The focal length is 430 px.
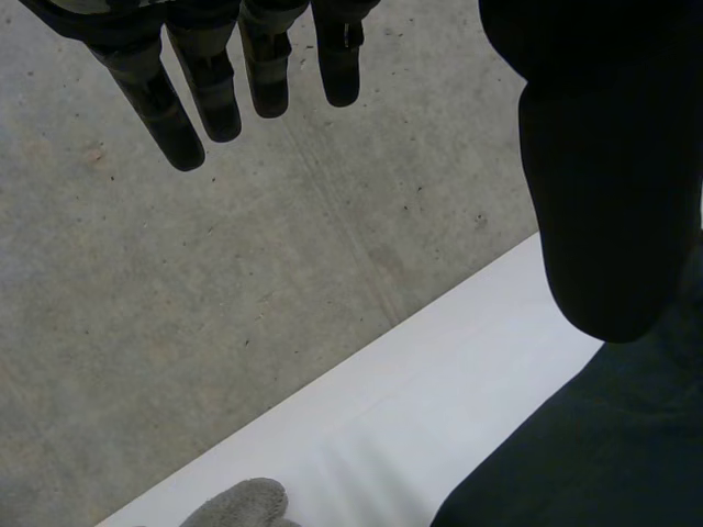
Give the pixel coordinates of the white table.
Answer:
[439,407]

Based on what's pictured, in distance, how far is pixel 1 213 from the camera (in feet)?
1.66

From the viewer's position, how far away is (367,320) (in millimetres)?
659

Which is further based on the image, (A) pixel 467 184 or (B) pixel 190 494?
(A) pixel 467 184

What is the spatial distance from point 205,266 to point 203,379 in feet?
0.51

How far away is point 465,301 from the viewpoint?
630 mm

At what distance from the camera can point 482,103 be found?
2.326 ft

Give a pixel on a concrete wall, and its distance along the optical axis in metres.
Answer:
(220, 309), 0.590 metres

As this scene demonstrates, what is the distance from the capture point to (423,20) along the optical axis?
0.67 metres

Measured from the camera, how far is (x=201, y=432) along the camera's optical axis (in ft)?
1.93

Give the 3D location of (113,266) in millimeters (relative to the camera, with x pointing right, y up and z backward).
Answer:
(-304, 1, -546)

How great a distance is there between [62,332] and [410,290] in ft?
1.57

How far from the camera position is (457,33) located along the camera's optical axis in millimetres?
688

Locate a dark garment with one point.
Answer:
(593,450)

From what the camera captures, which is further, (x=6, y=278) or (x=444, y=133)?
(x=444, y=133)

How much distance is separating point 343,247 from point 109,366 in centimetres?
34.9

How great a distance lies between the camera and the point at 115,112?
53.8 centimetres

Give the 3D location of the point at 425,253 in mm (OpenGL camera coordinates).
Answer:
(116, 22, -686)

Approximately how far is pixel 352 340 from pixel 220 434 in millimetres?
226
